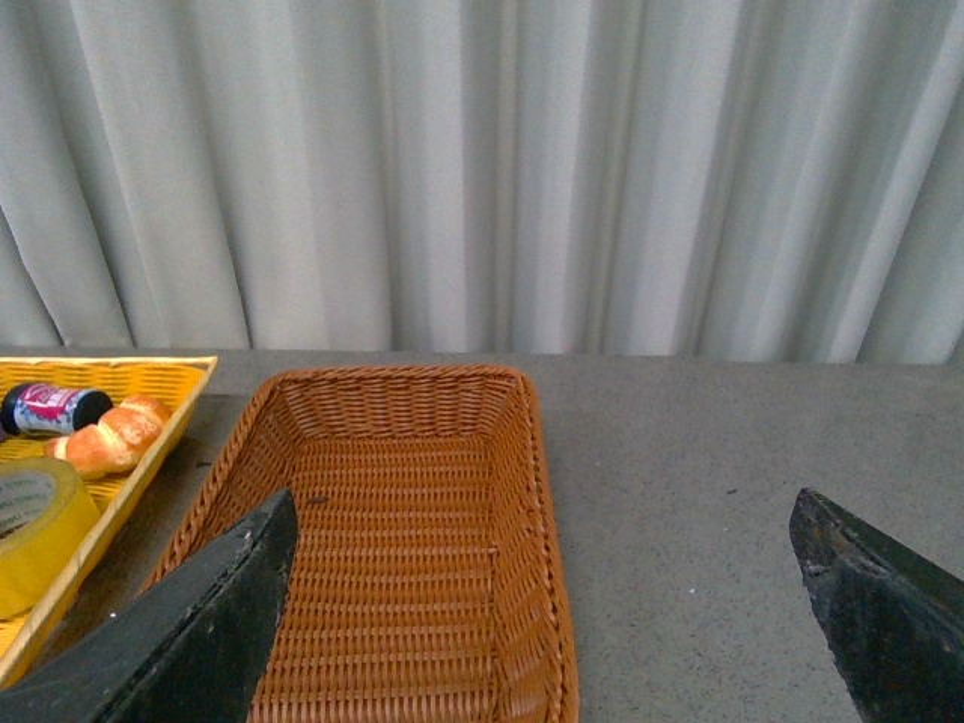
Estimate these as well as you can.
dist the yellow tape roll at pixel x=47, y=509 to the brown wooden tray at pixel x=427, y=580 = 10 inches
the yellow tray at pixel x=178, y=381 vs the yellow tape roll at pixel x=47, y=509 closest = The yellow tape roll
